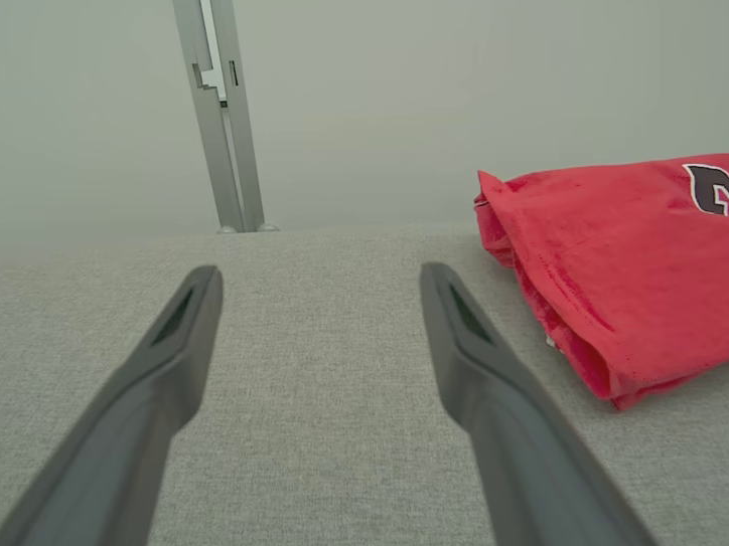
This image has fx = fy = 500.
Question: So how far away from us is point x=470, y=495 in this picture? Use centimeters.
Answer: 24.0

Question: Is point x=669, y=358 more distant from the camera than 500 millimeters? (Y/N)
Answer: N.

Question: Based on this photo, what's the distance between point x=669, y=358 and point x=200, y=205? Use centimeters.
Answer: 69.7

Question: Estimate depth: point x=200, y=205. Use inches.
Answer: 31.4

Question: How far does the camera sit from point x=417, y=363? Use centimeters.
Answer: 30.9

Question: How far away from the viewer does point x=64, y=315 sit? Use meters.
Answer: 0.362

